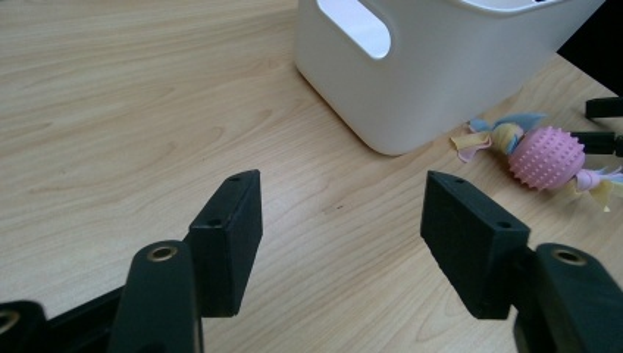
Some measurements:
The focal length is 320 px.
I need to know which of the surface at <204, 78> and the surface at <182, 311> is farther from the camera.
The surface at <204, 78> is farther.
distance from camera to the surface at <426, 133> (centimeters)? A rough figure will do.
Roughly 28 centimetres.
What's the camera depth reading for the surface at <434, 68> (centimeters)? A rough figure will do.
Maybe 21 centimetres.
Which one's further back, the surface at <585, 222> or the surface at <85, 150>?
The surface at <585, 222>, I'd say.
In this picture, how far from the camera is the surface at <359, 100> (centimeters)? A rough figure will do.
Depth: 27 centimetres.
